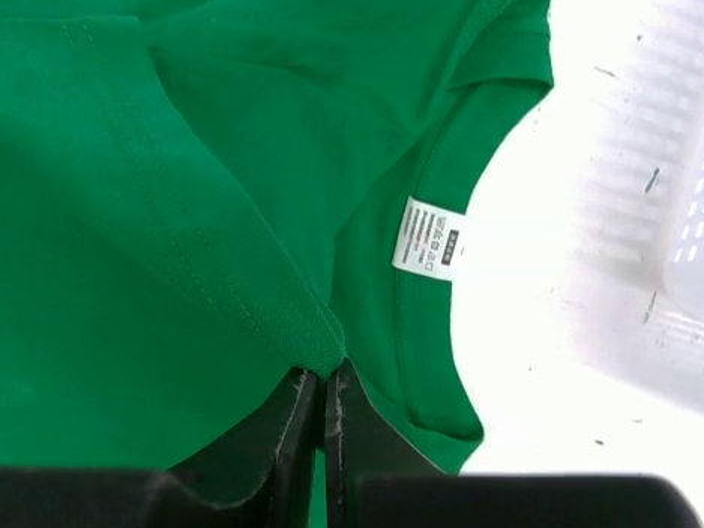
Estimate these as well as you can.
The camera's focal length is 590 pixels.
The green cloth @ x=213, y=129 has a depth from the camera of 22.6 cm.
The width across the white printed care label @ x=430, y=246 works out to 2.8 cm.
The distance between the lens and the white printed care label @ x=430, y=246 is 25.0 cm.
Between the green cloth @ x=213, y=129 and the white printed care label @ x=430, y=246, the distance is 9.9 cm.
